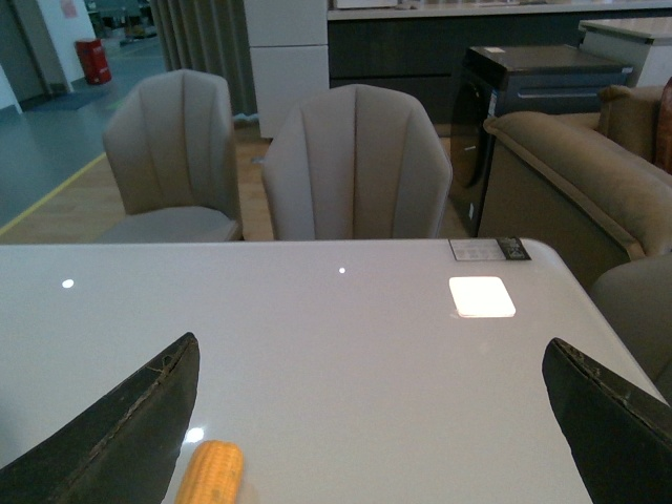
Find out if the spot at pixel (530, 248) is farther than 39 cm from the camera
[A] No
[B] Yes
B
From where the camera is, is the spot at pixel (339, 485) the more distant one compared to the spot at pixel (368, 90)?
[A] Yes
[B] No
B
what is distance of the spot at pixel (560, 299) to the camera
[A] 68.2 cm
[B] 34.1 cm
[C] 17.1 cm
A
